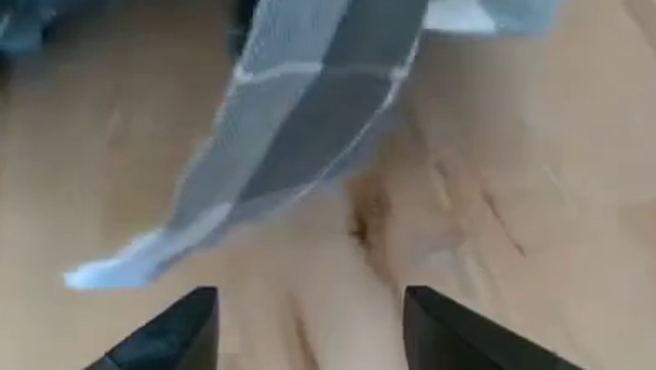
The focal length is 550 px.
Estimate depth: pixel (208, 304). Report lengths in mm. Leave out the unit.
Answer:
92
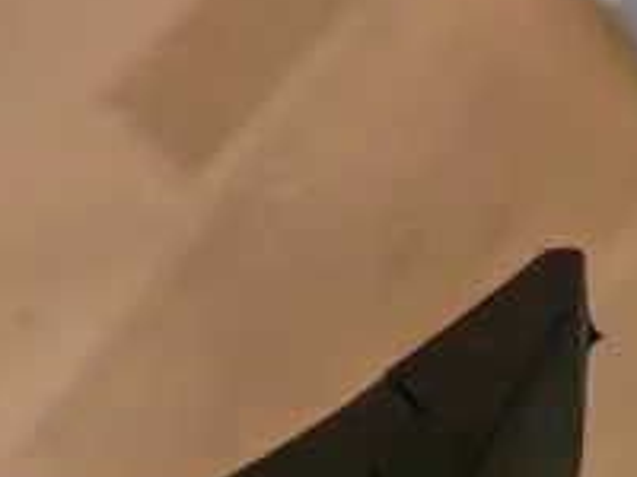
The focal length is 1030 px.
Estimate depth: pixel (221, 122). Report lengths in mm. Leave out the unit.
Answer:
140
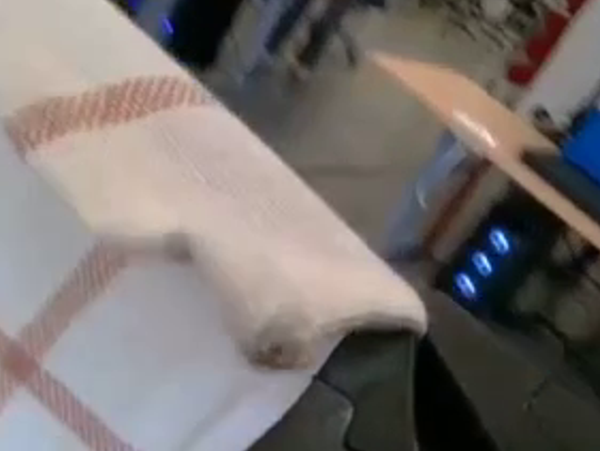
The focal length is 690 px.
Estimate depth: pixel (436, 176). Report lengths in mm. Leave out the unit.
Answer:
2940
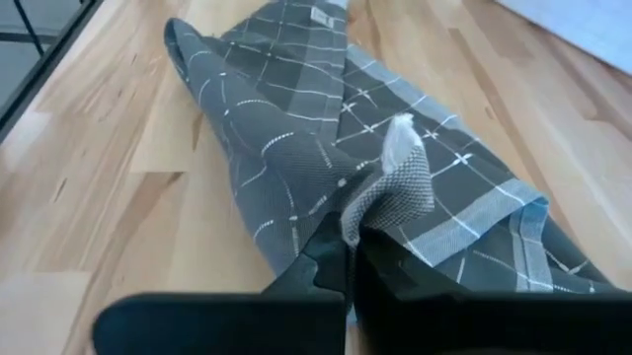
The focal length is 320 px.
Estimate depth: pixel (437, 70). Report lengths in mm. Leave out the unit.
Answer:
327
